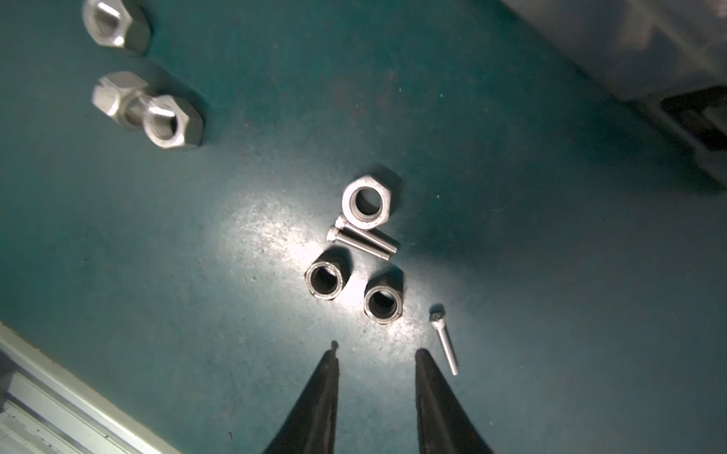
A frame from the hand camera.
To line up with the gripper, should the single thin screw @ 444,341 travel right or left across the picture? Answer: Left
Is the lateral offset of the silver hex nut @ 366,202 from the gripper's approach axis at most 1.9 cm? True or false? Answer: False
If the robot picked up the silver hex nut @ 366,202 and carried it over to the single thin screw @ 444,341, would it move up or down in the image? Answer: Down
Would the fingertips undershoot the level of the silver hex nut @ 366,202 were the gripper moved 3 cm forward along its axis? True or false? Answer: True
